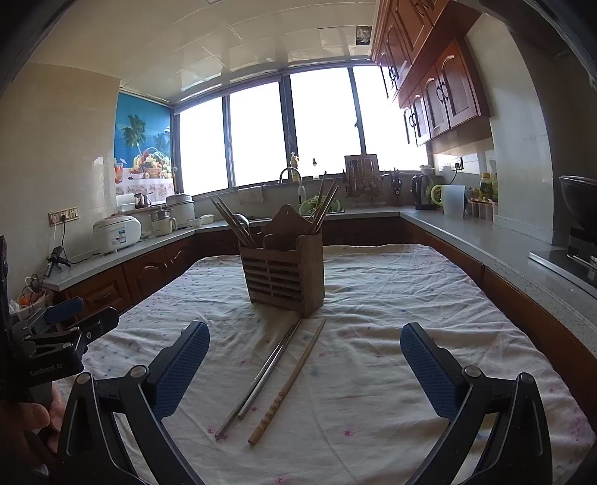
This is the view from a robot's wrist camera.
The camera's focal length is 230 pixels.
Give me the range from the camera to the point at (453, 272). Roughly is fine.
45 centimeters.
Could you estimate how far the wooden utensil holder located at (284, 269) is from the camera? Roughly is fine.
38 centimeters.
Less than 30 centimeters from the camera: is that where the point at (359, 380) is?
Yes.
depth of the point at (232, 419)
Roughly is fine.
18 centimeters.
